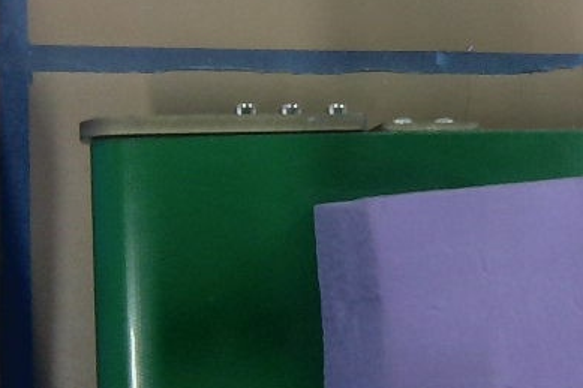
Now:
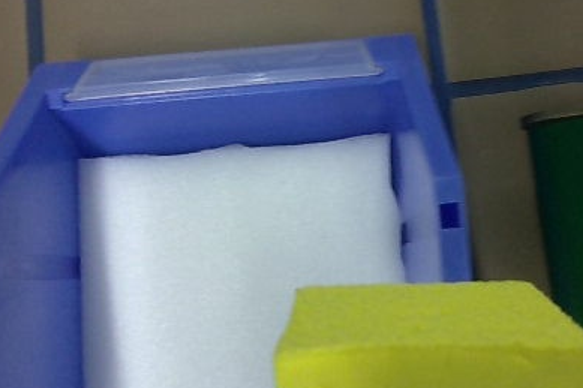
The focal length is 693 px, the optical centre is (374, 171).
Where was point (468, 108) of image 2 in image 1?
[61, 89]
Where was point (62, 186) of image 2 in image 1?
out of view
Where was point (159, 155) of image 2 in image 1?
out of view
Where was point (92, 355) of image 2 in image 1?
out of view
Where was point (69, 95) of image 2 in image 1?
out of view
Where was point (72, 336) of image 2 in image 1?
out of view
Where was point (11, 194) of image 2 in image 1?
out of view
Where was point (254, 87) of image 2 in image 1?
out of view
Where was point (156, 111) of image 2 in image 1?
out of view
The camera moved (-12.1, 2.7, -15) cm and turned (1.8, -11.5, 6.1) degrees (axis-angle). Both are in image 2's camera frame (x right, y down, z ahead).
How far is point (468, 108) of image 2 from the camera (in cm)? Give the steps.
Same point in image 1: (61, 89)
Lens distortion: small
Corrected for the turn = (61, 89) rotated by (-1.8, 11.5, -6.1) degrees = (212, 140)
Shift in x = 212 - 468 = -256 px
Pixels from centre = 212 - 374 = -162 px
Depth = (focal length * move right - pixels from centre * move ahead) / shift = (693 * (-12.1) - (-162) * (-15)) / (-256) = (-8385.3 - 2430) / (-256) = -10815.3 / (-256) = 42.2 cm
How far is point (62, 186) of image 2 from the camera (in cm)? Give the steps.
Same point in image 1: out of view, so can't triangulate
Depth: about 35.1 cm
